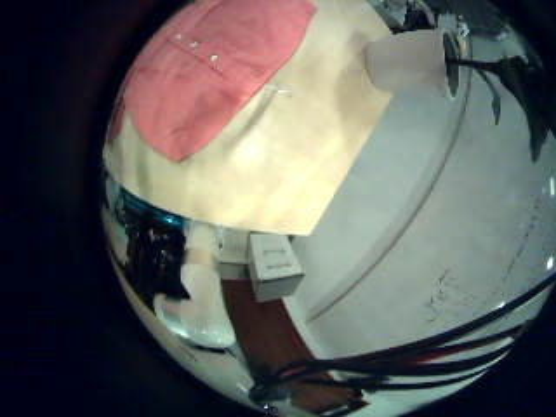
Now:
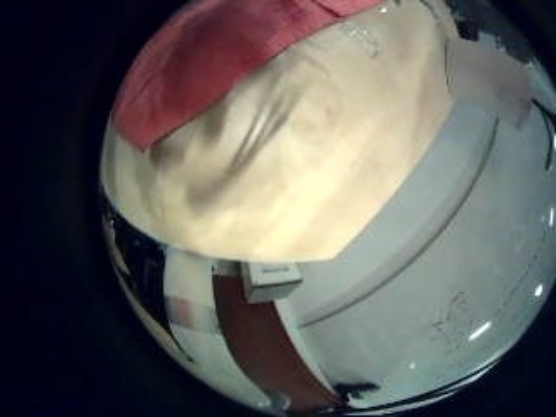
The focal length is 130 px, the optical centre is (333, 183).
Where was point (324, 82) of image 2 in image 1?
[265, 121]
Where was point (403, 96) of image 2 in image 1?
[321, 110]
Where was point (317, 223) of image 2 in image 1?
[283, 198]
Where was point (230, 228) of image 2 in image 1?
[231, 200]
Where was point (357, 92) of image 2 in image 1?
[284, 120]
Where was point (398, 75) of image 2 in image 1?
[312, 99]
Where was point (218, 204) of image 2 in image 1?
[225, 185]
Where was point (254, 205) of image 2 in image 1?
[243, 185]
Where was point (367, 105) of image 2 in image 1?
[293, 124]
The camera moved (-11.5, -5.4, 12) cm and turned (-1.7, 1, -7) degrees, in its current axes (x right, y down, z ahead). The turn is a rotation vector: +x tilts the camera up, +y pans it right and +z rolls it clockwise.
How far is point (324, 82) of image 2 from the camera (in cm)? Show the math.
Same point in image 1: (265, 121)
Lens distortion: too large to triangulate
Depth by eye: about 10.2 cm
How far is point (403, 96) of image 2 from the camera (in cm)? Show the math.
Same point in image 1: (321, 110)
Lens distortion: too large to triangulate
Depth by eye: about 15.3 cm
